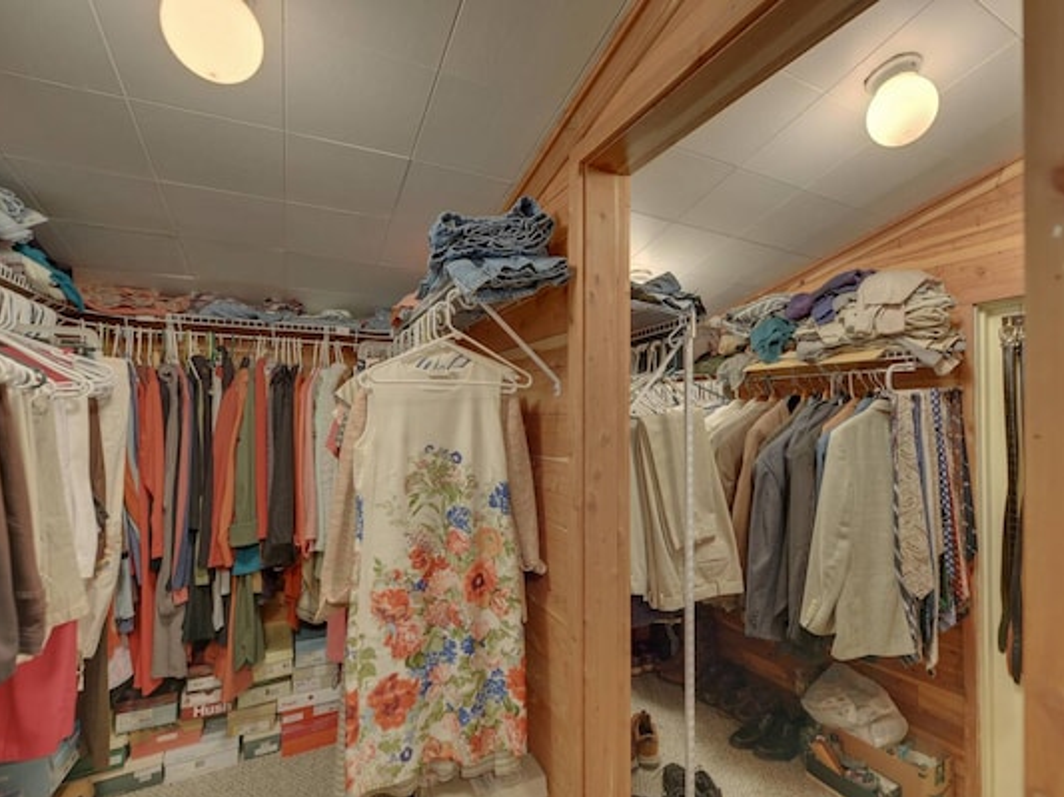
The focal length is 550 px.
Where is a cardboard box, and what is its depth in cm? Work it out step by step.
Position in the image: (200, 766)
Endpoints: (164, 778), (238, 756)
Apparent size = sqrt((238 - 164)^2 + (778 - 756)^2) = 77 px
Physical size: about 24.3 cm
Distance = focal length * physical size / apparent size = 550 * 24.3 / 77 = 173.6 cm
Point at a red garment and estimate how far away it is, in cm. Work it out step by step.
Position in the image: (154, 512)
Endpoints: (142, 692), (150, 368)
Apparent size = sqrt((150 - 142)^2 + (692 - 368)^2) = 324 px
Physical size: about 95.0 cm
Distance = focal length * physical size / apparent size = 550 * 95.0 / 324 = 161.3 cm
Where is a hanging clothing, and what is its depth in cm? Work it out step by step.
Position in the image: (671, 512)
Endpoints: (665, 412), (699, 600)
Apparent size = sqrt((699 - 665)^2 + (600 - 412)^2) = 191 px
Physical size: about 50.3 cm
Distance = focal length * physical size / apparent size = 550 * 50.3 / 191 = 144.8 cm
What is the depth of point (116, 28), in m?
1.02
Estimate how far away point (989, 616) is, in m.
1.57
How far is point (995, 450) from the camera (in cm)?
157.2
